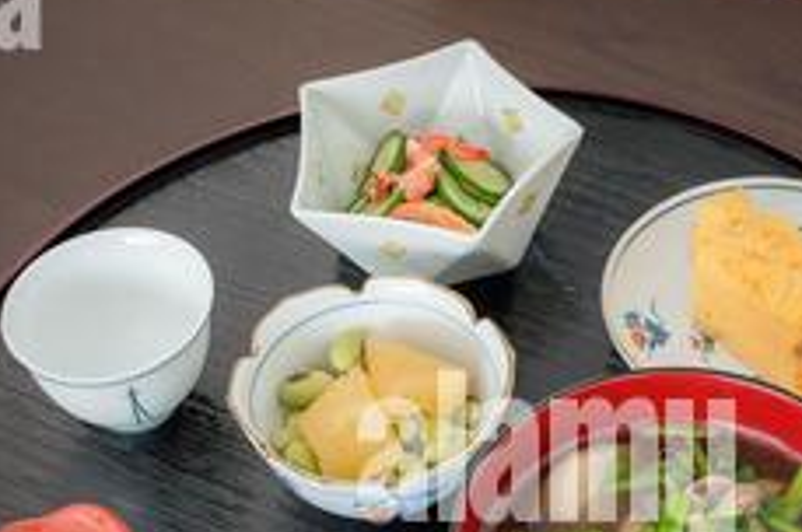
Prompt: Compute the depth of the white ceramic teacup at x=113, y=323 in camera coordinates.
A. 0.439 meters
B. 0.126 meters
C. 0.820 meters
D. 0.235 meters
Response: C

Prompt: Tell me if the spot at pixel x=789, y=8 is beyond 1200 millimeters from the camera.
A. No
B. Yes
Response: A

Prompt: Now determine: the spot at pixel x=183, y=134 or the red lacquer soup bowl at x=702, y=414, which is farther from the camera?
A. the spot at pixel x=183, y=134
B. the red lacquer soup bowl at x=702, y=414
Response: A

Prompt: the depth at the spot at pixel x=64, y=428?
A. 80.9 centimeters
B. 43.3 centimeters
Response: A

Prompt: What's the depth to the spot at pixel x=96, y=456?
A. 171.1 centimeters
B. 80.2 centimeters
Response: B

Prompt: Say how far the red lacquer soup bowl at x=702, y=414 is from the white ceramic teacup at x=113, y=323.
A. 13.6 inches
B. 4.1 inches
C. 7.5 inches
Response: C

